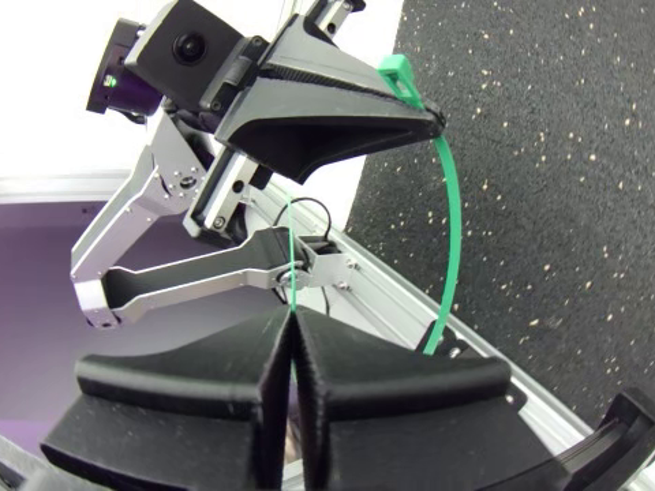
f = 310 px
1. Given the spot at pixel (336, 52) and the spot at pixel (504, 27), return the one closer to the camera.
the spot at pixel (336, 52)
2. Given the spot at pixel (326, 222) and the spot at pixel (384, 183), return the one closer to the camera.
the spot at pixel (384, 183)
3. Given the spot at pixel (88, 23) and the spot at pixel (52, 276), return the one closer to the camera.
the spot at pixel (88, 23)
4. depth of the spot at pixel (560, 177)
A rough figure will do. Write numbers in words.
twenty-five centimetres
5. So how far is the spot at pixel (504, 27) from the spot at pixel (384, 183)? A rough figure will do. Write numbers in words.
twenty-eight centimetres
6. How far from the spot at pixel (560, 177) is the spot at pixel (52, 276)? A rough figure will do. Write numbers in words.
two hundred fourteen centimetres
